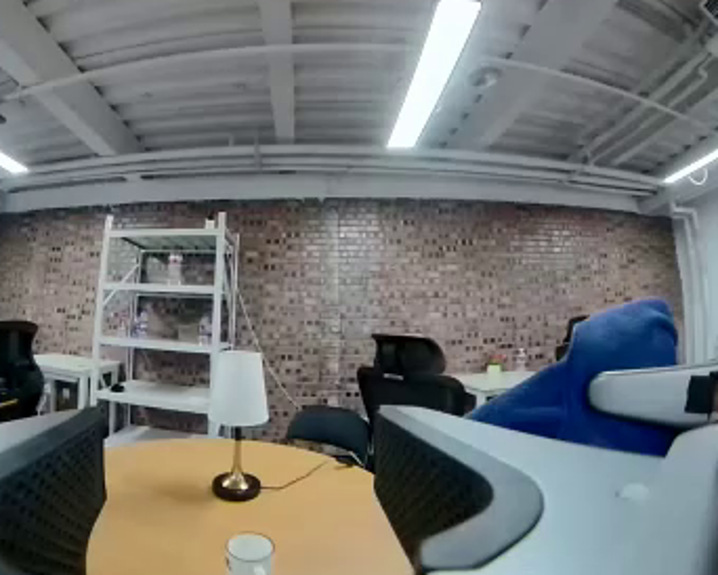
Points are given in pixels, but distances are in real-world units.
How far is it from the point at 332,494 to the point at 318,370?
75.11 inches

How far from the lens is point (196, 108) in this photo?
2.080m

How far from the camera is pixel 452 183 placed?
304.9cm

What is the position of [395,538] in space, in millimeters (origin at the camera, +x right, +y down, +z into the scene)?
(114, 531, 620)

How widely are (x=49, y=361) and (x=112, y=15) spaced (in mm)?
2743

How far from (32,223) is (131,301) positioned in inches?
68.04

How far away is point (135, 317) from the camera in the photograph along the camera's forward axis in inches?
76.48

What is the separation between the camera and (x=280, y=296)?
8.807 feet

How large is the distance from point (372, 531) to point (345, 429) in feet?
2.766

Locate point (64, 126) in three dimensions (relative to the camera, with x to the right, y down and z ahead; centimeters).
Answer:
(-248.6, -145.5, 175.2)

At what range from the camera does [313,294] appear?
2.743m

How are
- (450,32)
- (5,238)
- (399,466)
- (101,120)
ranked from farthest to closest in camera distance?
1. (5,238)
2. (101,120)
3. (450,32)
4. (399,466)

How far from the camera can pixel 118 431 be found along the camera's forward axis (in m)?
2.067

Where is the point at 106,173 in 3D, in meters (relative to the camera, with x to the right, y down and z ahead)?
(-2.230, -1.061, 2.129)

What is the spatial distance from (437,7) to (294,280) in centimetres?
217.4

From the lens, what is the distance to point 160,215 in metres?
2.547

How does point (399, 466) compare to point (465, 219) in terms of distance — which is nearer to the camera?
point (399, 466)

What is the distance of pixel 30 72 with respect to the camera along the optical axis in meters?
0.910

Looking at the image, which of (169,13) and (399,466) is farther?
(169,13)

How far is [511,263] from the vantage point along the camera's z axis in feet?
10.305

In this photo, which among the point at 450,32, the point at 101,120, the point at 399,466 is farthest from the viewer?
the point at 101,120

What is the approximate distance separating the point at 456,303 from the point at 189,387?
2430 millimetres
